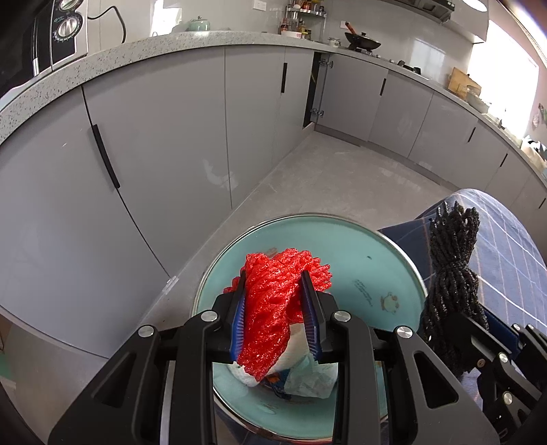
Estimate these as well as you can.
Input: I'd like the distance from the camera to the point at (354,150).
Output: 154 cm
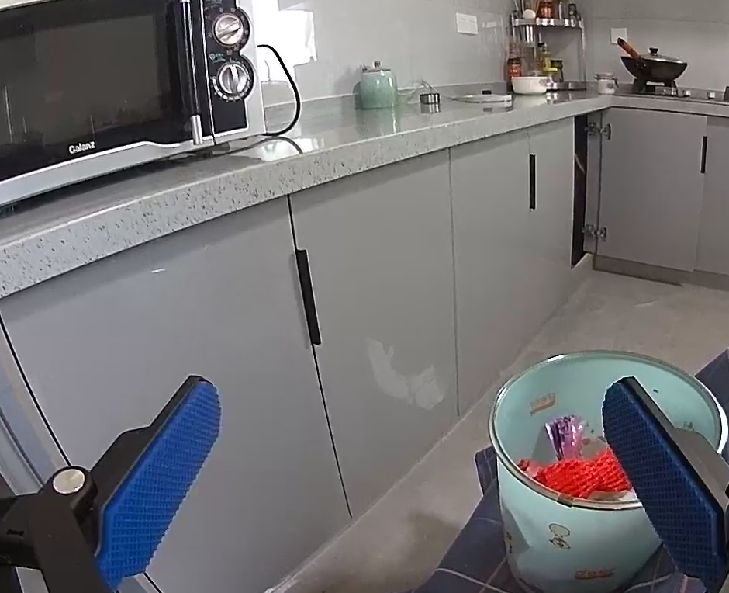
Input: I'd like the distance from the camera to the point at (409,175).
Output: 78 cm
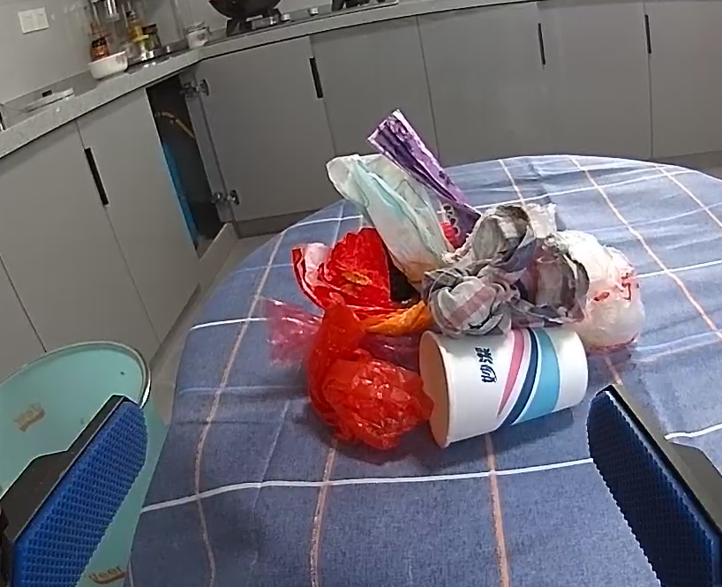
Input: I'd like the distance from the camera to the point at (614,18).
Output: 159 cm
